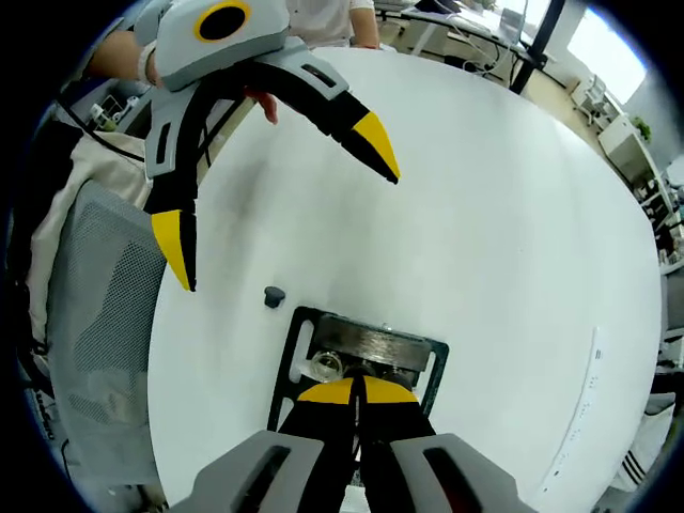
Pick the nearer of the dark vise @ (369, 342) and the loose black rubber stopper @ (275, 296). The dark vise.
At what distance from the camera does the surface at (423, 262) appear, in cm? 20.0 cm.
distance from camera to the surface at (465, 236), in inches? 8.0 in.
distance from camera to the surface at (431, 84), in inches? 10.3 in.
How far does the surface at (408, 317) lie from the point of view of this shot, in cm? 19.0 cm.
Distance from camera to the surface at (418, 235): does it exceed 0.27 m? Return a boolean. False
